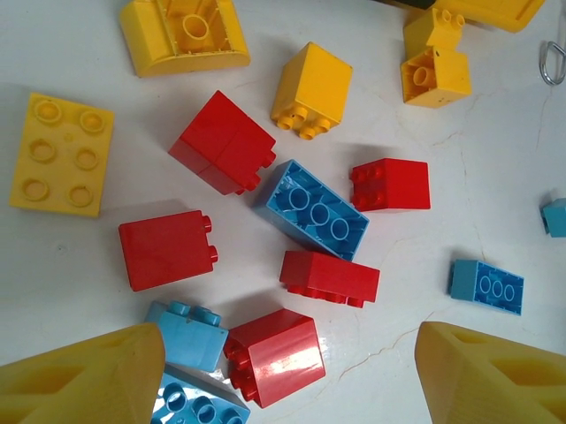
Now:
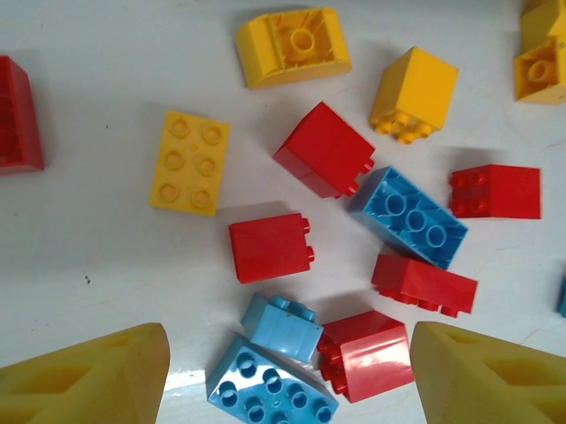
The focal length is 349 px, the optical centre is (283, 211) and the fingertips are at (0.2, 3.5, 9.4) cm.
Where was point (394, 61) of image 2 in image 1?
[293, 56]
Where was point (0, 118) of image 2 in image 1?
out of view
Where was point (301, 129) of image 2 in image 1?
[197, 120]
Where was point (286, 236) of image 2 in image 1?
[186, 236]
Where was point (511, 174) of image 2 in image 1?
[403, 167]
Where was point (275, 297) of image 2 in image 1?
[173, 302]
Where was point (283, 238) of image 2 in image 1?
[182, 239]
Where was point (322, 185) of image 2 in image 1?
[223, 179]
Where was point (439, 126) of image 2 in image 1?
[337, 121]
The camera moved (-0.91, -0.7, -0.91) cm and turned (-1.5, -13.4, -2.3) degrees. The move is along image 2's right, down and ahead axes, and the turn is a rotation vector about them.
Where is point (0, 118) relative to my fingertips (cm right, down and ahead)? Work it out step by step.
In image 1: out of view, so can't triangulate
Depth by eye ≈ 14.9 cm
Right of the camera = (x - centre x) * depth / focal length = (0 - 283) * 14.9 / 349 = -12.1 cm
Down from the camera = (y - centre y) * depth / focal length = (118 - 211) * 14.9 / 349 = -4.0 cm
Offset = (right, down, depth) - fingertips = (-12.1, -4.0, 14.9) - (0.2, 3.5, 9.4) = (-12.3, -7.5, 5.5) cm
Between the fingers? no
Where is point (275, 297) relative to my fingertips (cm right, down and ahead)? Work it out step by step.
In image 1: (173, 302)
Lens distortion: small
Corrected for the turn = (173, 302) rotated by (1.5, 13.4, 2.3) degrees = (255, 286)
Shift in x = 255 - 275 = -20 px
Pixels from centre = 255 - 283 = -28 px
Depth = (focal length * move right - pixels from centre * move ahead) / shift = (349 * (-0.91) - (-28) * (-0.91)) / (-20) = (-317.59 - 25.48) / (-20) = -343.07 / (-20) = 17.2 cm
Right of the camera = (x - centre x) * depth / focal length = (275 - 283) * 17.2 / 349 = -0.4 cm
Down from the camera = (y - centre y) * depth / focal length = (297 - 211) * 17.2 / 349 = 4.2 cm
Offset = (right, down, depth) - fingertips = (-0.4, 4.2, 17.2) - (0.2, 3.5, 9.4) = (-0.6, 0.7, 7.8) cm
Between the fingers? no
